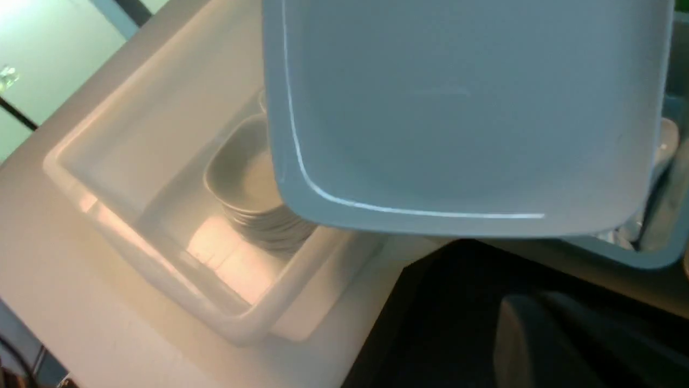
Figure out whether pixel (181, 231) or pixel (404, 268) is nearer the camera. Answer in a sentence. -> Of pixel (404, 268) and pixel (181, 231), the camera is closer to pixel (404, 268).
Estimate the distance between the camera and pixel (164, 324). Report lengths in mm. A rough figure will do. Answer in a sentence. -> The scene depth at pixel (164, 324) is 616 millimetres.
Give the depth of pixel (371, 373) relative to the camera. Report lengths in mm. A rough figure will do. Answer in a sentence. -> The distance from the camera to pixel (371, 373) is 487 millimetres.
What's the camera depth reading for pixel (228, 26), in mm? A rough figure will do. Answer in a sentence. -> In this image, the depth of pixel (228, 26) is roughly 706 millimetres.
